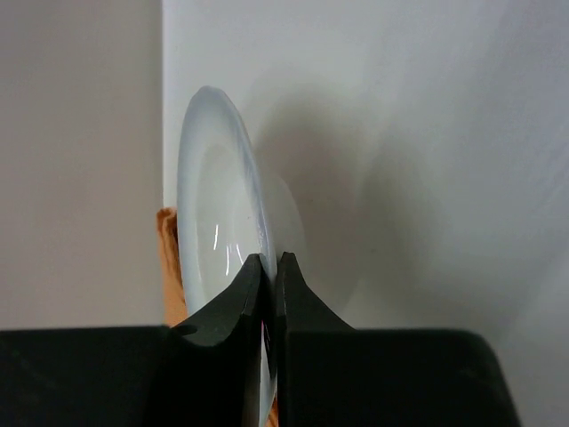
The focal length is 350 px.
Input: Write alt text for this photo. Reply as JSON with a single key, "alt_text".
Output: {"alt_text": "A black gripper holds the rim of a white dish over a pale surface, with orange fabric behind it."}
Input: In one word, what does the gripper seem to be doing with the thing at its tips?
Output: Grasping
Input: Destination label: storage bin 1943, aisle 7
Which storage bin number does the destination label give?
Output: The label gives storage bin 1943.
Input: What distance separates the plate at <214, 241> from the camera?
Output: 241 mm
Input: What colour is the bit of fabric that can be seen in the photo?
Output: Orange
